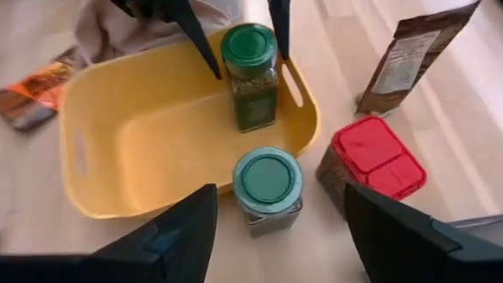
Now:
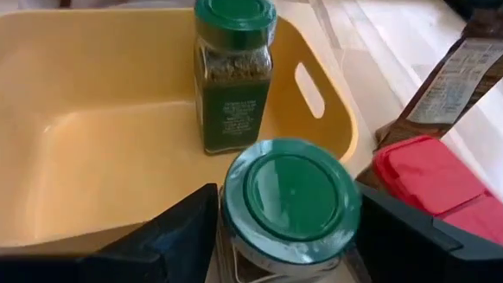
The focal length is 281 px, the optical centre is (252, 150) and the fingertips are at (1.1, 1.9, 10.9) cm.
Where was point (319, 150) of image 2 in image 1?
[282, 153]
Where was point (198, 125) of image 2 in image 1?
[232, 115]
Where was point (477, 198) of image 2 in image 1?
[395, 157]
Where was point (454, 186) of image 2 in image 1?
[381, 151]
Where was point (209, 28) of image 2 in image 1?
[233, 65]
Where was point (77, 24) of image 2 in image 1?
[130, 66]
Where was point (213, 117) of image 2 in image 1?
[241, 112]
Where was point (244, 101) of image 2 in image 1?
[261, 99]
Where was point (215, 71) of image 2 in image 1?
[240, 87]
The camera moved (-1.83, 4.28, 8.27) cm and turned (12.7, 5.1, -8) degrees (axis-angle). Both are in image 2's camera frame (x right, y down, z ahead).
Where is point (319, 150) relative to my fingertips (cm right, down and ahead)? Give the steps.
Same point in image 1: (282, 153)
Lens distortion: small
With the camera's turn undone = (282, 153) rotated by (-12.7, -5.1, 8) degrees = (252, 219)
Disparity in y = 219 - 150 = 69 px
Pixels from centre = 219 - 150 = 69 px
Depth = (focal length * move down - pixels from centre * move ahead) / disparity = (281 * 4.28 - 69 * 8.27) / 69 = (1202.68 - 570.63) / 69 = 632.05 / 69 = 9.2 cm
Right of the camera = (x - centre x) * depth / focal length = (319 - 252) * 9.2 / 281 = 2.2 cm
Down from the camera = (y - centre y) * depth / focal length = (150 - 150) * 9.2 / 281 = 0.0 cm
From the fingertips = (right, down, depth) - fingertips = (2.2, 0.0, 9.2) - (1.1, 1.9, 10.9) = (1.1, -1.9, -1.7) cm
If I closed now, would that point be between the fingertips? no
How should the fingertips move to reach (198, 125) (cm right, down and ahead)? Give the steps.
Same point in image 1: (232, 115)
Lens distortion: small
With the camera's turn undone = (232, 115) rotated by (-12.7, -5.1, 8) degrees = (207, 173)
Disparity in y = 173 - 125 = 48 px
Pixels from centre = 173 - 150 = 23 px
Depth = (focal length * move down - pixels from centre * move ahead) / disparity = (281 * 4.28 - 23 * 8.27) / 48 = (1202.68 - 190.21) / 48 = 1012.47 / 48 = 21.1 cm
Right of the camera = (x - centre x) * depth / focal length = (198 - 252) * 21.1 / 281 = -4.1 cm
Down from the camera = (y - centre y) * depth / focal length = (125 - 150) * 21.1 / 281 = -1.9 cm
From the fingertips = (right, down, depth) - fingertips = (-4.1, -1.9, 21.1) - (1.1, 1.9, 10.9) = (-5.2, -3.8, 10.2) cm
If I closed now, would that point be between the fingertips? no
